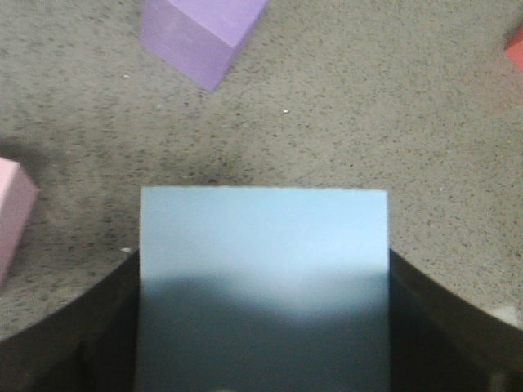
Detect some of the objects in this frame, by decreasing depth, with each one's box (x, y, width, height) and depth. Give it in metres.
purple block: [140, 0, 129, 91]; 0.237 m
pink block: [0, 158, 38, 127]; 0.194 m

